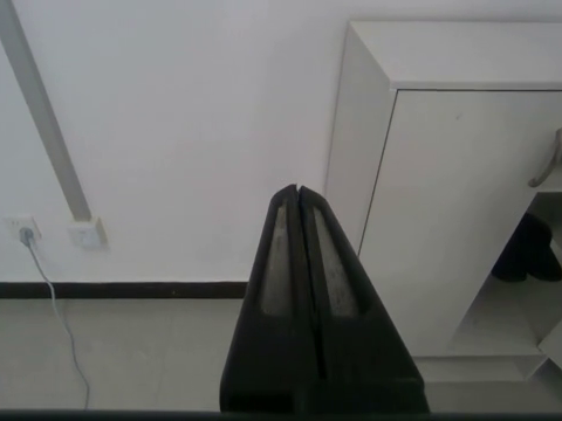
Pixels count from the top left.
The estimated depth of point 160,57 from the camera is 667 millimeters.
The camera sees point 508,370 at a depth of 983 millimeters.
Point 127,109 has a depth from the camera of 722 millimeters.
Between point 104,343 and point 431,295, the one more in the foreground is point 431,295.
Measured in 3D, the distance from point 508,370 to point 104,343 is 1037 millimeters.
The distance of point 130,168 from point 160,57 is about 251 millimeters.
